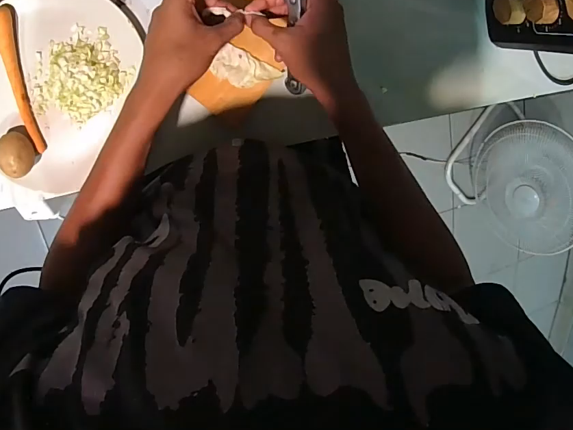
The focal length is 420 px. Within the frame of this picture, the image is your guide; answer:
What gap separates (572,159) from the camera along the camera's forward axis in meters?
1.134

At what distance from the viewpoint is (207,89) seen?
465 millimetres

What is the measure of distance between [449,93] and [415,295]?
38.0 cm

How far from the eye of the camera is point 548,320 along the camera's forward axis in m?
2.177

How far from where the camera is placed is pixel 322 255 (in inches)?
11.35

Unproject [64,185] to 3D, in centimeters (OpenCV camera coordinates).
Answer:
(-28.1, -3.3, 48.2)

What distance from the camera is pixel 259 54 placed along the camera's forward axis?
461 millimetres

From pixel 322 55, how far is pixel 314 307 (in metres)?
0.232

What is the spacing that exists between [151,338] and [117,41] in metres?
0.365

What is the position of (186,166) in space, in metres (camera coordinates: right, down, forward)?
(-0.099, -0.048, 0.410)

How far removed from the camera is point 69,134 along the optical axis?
0.459 meters

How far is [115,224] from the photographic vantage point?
357 millimetres

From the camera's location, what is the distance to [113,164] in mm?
356

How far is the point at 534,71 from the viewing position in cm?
54.8

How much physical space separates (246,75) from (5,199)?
1.202ft

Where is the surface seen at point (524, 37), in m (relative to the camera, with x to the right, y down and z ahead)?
(0.318, -0.222, 0.452)

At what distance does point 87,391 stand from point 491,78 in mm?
606

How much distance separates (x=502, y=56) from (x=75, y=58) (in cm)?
57.8
